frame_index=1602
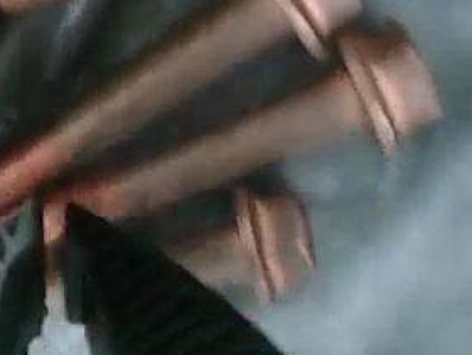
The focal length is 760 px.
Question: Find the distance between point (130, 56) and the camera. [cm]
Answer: about 12.6 centimetres

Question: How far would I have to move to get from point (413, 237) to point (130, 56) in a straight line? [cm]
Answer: about 5.8 centimetres

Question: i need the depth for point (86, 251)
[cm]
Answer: about 11.8 centimetres

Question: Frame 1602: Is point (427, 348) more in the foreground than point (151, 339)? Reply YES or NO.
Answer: NO

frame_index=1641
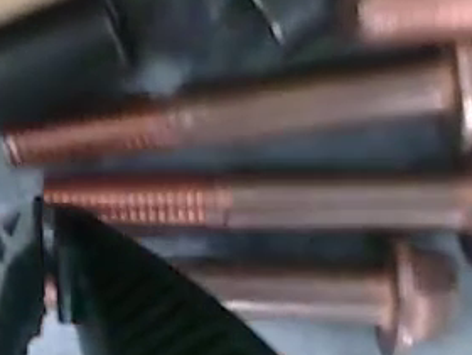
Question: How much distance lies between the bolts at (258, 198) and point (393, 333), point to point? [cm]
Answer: about 3.2 centimetres

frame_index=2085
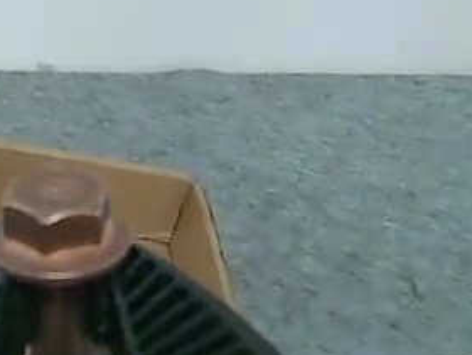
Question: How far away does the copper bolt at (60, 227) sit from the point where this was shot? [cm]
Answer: about 10.7 centimetres

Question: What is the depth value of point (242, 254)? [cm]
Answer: about 45.4 centimetres

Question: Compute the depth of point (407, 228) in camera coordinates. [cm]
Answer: about 53.0 centimetres

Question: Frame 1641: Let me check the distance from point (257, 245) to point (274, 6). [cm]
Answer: about 4.4 centimetres

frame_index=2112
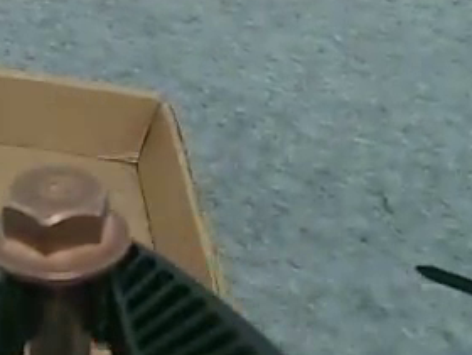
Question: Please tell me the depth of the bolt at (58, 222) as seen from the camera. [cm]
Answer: about 10.7 centimetres

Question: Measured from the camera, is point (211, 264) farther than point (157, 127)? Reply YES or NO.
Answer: NO

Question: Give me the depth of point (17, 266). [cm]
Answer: about 10.9 centimetres

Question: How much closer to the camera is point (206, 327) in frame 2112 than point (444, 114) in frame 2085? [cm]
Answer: 59.7 centimetres

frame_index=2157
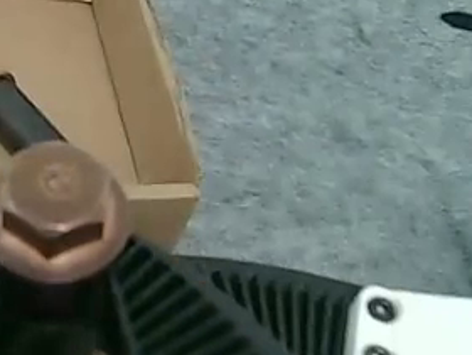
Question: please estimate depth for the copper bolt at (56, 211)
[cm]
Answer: about 10.9 centimetres

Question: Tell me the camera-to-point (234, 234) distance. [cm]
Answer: about 30.7 centimetres

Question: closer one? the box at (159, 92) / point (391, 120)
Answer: the box at (159, 92)

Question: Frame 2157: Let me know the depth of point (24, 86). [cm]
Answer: about 30.8 centimetres

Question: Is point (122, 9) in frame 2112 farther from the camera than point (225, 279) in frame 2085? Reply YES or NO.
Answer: YES

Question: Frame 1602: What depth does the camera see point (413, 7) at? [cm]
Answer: about 12.4 centimetres

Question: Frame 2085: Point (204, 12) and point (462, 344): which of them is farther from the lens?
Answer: point (204, 12)

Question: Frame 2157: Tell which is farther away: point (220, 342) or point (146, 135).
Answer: point (146, 135)

